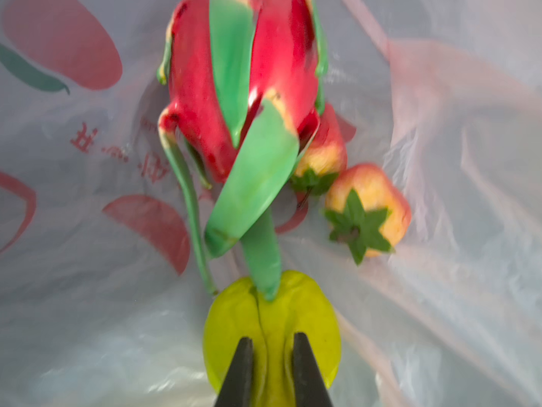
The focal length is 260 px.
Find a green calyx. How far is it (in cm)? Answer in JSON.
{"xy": [357, 225], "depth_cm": 16.0}
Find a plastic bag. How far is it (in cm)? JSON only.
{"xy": [57, 304], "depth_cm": 14.4}
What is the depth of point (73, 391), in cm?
14.3
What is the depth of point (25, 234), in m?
0.14
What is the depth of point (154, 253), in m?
0.17
